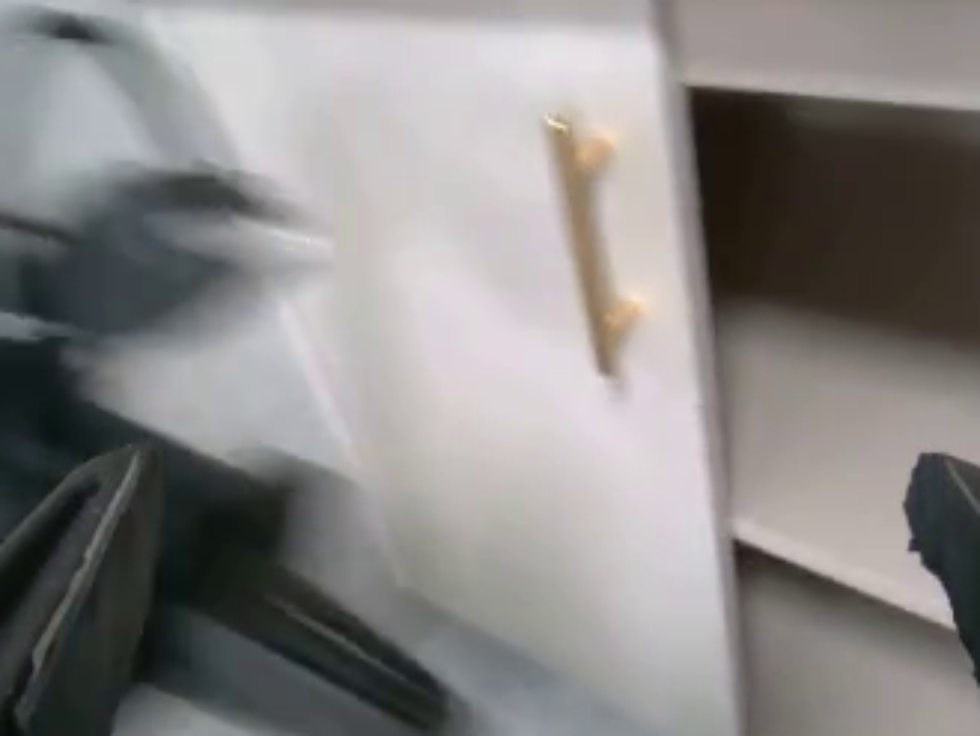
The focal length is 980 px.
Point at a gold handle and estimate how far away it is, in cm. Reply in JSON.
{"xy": [585, 150], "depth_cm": 45.6}
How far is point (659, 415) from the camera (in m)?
0.575
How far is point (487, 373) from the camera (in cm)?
69.3
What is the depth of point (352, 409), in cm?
89.9
